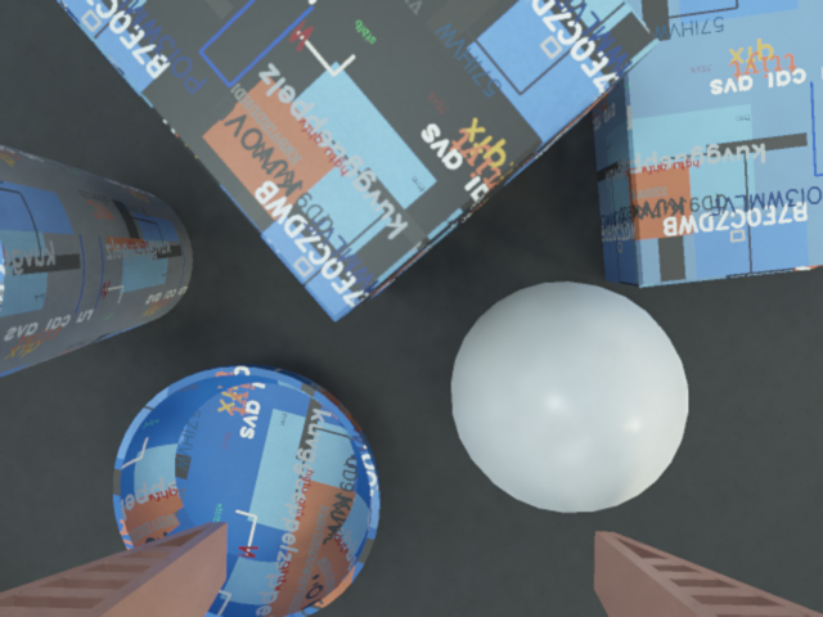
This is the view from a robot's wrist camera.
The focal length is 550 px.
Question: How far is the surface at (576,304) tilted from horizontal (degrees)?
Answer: Approx. 61 deg.

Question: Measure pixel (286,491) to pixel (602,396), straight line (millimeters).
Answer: Approx. 107 millimeters.

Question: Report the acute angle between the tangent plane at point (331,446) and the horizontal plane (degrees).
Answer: Approx. 0 deg.

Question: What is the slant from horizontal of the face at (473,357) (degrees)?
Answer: Approx. 67 deg.

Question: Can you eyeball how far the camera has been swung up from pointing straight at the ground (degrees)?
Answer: Approx. 7 deg.

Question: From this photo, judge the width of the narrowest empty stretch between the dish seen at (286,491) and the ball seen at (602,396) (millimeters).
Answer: Approx. 26 millimeters.

